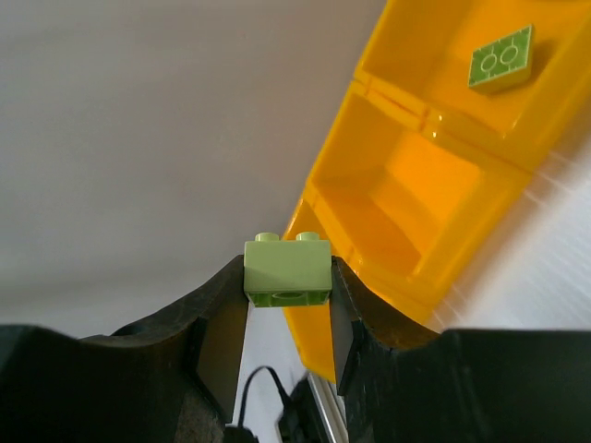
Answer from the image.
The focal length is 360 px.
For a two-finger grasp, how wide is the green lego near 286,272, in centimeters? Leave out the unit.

3.1

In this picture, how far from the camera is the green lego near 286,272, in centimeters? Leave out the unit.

13.0

